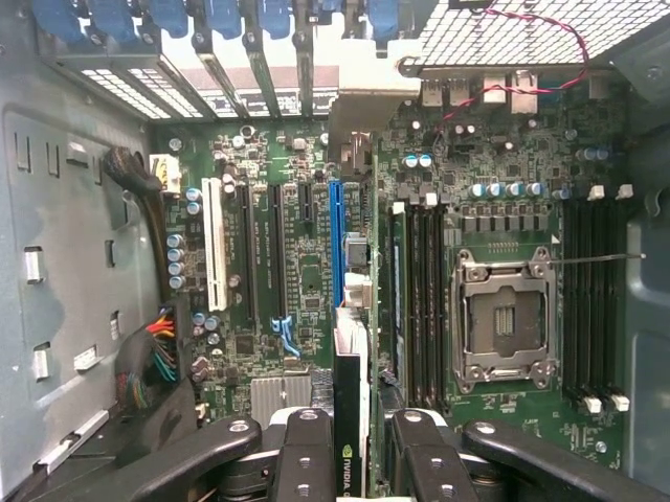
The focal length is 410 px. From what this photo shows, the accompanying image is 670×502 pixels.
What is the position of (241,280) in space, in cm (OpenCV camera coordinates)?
(-6.3, 1.7, 27.9)

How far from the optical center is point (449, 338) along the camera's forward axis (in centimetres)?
28.8

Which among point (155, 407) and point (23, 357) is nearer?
point (23, 357)

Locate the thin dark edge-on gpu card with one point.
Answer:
(347, 386)

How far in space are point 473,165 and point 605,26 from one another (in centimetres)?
10.5

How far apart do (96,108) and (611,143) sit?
32.5 cm

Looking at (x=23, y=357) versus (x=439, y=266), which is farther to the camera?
(x=439, y=266)

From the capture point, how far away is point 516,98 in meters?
0.252

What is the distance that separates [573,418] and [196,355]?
10.85 inches

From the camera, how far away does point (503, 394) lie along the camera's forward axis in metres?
0.295

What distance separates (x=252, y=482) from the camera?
0.310 feet

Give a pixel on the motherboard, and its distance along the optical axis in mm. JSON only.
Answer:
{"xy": [303, 282], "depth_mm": 283}

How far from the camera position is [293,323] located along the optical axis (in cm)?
28.4

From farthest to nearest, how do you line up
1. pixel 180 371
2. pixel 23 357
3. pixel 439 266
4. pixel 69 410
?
pixel 439 266 > pixel 180 371 > pixel 69 410 > pixel 23 357

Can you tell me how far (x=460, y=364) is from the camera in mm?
288

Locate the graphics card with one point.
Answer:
(351,408)

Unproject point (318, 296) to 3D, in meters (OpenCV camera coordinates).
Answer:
(-0.011, 0.028, 0.284)

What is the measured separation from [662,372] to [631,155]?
0.486 ft

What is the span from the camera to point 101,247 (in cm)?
20.9

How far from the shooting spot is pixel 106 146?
21.7 cm
